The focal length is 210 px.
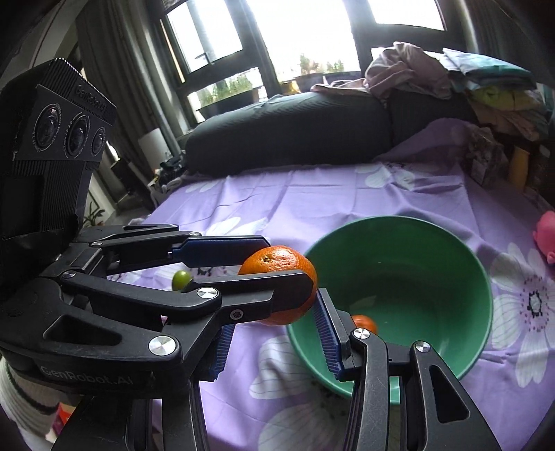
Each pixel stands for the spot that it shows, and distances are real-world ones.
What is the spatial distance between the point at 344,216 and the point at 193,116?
4.798ft

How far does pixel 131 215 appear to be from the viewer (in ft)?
5.864

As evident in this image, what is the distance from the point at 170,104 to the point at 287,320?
1.549 m

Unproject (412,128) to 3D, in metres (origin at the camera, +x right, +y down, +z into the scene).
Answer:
(0.358, -0.290, 0.426)

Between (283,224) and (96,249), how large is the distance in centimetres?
32.7

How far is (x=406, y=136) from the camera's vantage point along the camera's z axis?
448 millimetres

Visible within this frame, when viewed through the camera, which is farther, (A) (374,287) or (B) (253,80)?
(B) (253,80)

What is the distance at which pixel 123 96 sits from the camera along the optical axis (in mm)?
941

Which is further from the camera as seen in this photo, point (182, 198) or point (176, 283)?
point (182, 198)

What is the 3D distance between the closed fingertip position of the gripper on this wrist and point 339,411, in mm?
138

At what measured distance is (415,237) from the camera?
0.710 ft

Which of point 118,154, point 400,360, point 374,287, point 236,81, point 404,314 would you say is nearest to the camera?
point 400,360

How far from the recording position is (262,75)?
3.223 feet

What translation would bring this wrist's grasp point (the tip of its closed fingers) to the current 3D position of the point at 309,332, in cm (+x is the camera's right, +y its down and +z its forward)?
(3.0, 5.2, 5.7)

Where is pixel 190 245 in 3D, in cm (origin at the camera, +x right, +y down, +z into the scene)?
(-4.8, 0.4, 11.4)

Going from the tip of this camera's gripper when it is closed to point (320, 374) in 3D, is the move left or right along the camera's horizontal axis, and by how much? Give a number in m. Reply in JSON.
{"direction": "right", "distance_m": 0.031}

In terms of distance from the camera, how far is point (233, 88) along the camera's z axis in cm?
115.8

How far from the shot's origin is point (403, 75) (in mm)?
349

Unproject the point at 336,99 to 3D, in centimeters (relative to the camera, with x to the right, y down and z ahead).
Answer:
(17.3, -40.3, 50.8)

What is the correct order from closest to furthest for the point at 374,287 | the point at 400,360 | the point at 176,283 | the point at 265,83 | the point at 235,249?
1. the point at 400,360
2. the point at 235,249
3. the point at 374,287
4. the point at 176,283
5. the point at 265,83

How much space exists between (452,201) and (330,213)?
0.250 m

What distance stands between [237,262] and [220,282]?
0.058 m

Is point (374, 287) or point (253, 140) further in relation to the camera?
point (253, 140)

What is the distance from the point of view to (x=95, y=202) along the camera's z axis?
1767 mm

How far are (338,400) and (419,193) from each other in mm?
390

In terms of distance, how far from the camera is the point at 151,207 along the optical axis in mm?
1415

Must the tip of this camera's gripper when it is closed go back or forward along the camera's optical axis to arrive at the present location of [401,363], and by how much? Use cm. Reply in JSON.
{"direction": "back", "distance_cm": 7.0}
